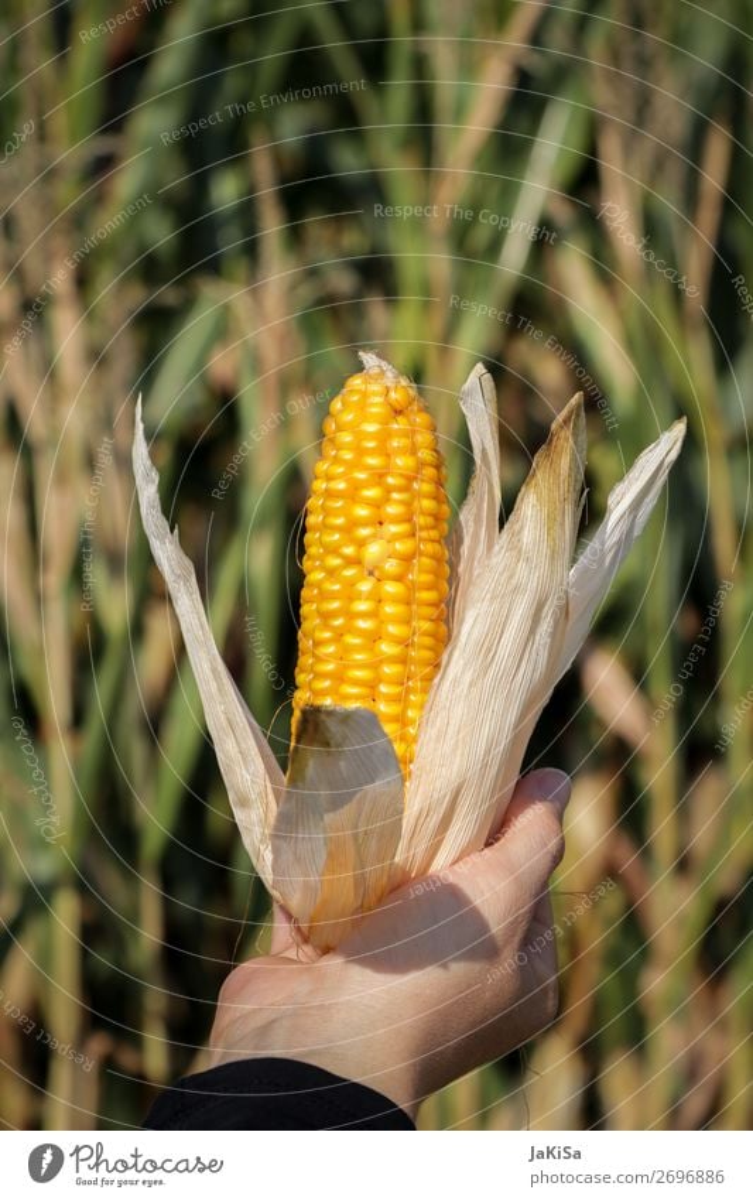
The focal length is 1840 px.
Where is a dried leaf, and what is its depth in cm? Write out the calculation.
Pixel: (214, 676)
Endpoints: (137, 404), (269, 884)
Span in the image = sqrt((269 - 137)^2 + (884 - 404)^2) = 498 px
True span ≈ 15.6 cm
Depth = focal length * true span / span in the image = 1840 * 15.6 / 498 = 57.6 cm
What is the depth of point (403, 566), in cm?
56.2
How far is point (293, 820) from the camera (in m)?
0.54
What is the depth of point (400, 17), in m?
0.77
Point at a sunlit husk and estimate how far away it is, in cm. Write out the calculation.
Pixel: (497, 660)
Endpoints: (434, 868), (578, 397)
Span in the image = sqrt((578 - 434)^2 + (868 - 397)^2) = 493 px
True span ≈ 15.4 cm
Depth = focal length * true span / span in the image = 1840 * 15.4 / 493 = 57.5 cm
